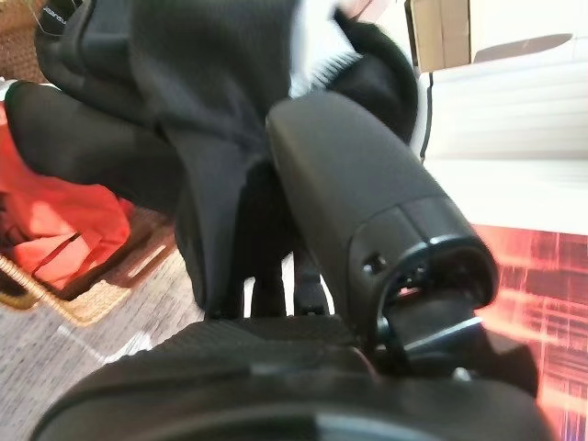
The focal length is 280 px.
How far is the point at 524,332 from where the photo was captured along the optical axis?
4.483 ft

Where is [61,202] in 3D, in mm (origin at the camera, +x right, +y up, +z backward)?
(-328, 19, -407)

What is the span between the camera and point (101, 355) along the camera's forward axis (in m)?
0.733

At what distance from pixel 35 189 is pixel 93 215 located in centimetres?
7.6

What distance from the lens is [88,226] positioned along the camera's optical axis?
432 millimetres

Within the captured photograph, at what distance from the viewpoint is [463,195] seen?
2.473 meters

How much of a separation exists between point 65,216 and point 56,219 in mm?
11

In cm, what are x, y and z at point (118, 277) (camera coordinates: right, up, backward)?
(-30.5, -11.0, -50.6)

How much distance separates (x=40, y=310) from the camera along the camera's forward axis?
0.601m

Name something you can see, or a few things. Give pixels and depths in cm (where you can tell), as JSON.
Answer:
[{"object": "black garment", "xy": [185, 111]}, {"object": "red cloth", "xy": [55, 229], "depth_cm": 40.9}]

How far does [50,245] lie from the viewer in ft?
1.352

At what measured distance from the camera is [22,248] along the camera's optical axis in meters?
0.402

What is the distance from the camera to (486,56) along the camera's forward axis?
2426mm
